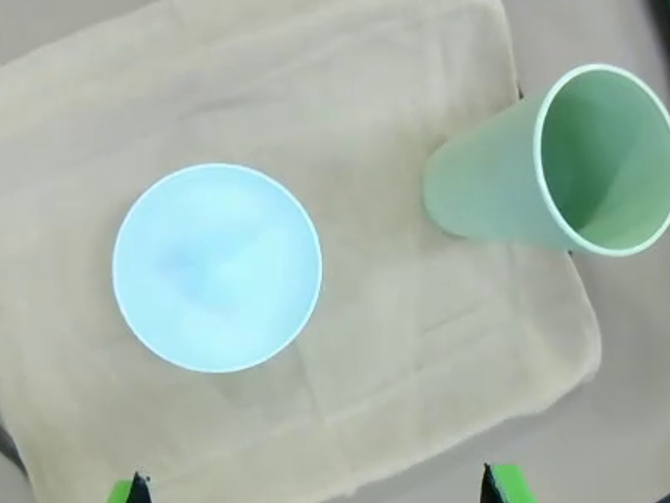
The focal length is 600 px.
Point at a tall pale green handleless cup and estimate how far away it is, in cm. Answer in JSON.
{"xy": [575, 170], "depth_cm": 33.7}
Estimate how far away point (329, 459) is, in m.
0.388
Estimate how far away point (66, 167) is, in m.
0.338
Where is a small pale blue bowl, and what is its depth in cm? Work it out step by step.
Location: (215, 266)
Opposite edges: (113, 267), (320, 267)
Size in the image = 320 - 113 = 207 px
Actual size ≈ 11.7 cm
Distance = focal length × actual size / size in the image = 600 × 11.7 / 207 = 33.9 cm
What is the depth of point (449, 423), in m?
0.400
